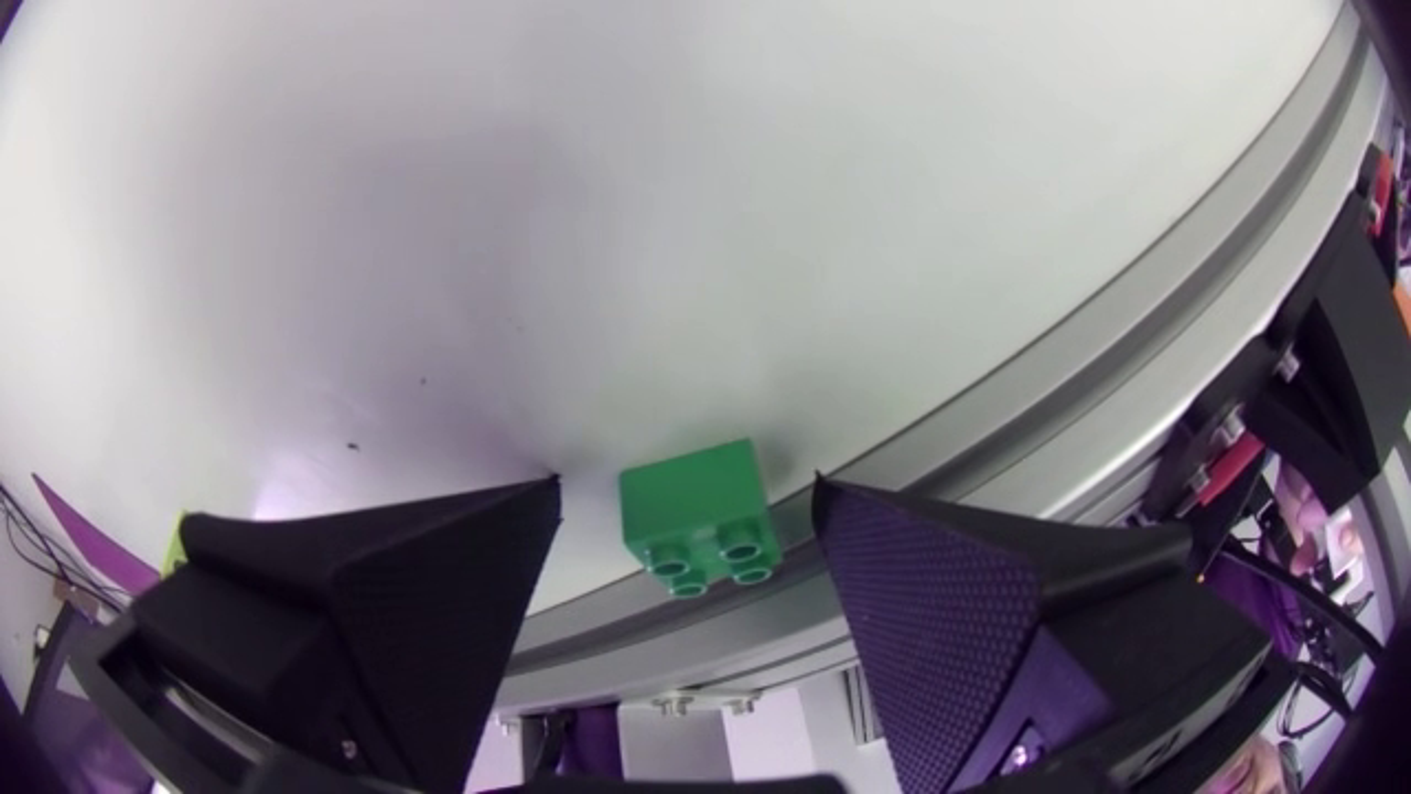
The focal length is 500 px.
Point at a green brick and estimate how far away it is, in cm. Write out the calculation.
Position in the image: (697, 530)
Endpoints: (625, 544), (765, 506)
Span in pixels = sqrt((765 - 625)**2 + (544 - 506)**2) = 145 px
Actual span ~ 3.1 cm
Distance = focal length * actual span / span in pixels = 500 * 3.1 / 145 = 10.7 cm
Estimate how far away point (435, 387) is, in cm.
8.9
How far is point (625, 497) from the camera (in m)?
0.108
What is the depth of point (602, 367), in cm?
9.1
